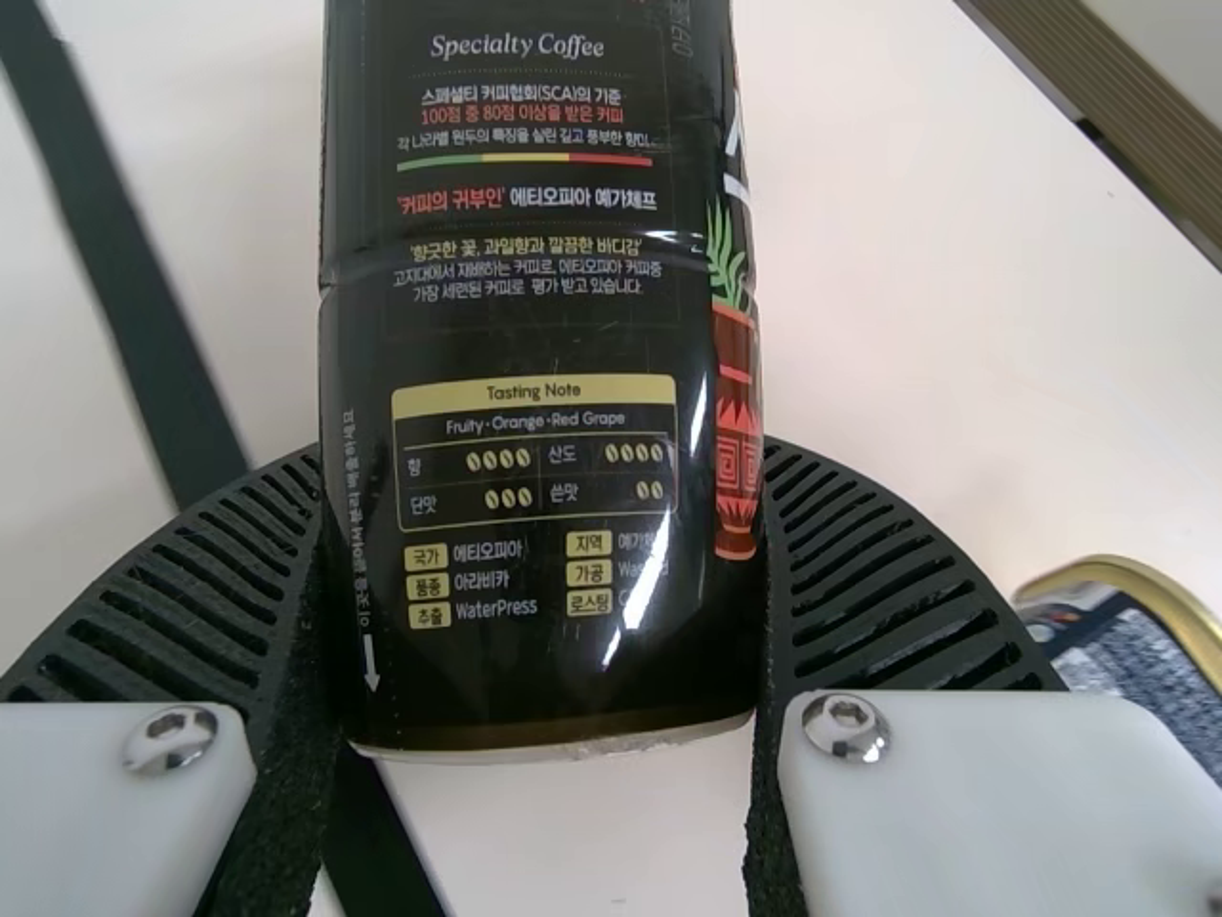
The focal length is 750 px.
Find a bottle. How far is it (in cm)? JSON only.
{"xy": [514, 344], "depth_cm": 8.6}
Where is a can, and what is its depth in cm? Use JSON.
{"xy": [1129, 631], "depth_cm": 14.1}
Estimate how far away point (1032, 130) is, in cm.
27.4
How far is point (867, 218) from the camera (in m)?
0.248
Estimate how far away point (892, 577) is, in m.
0.086
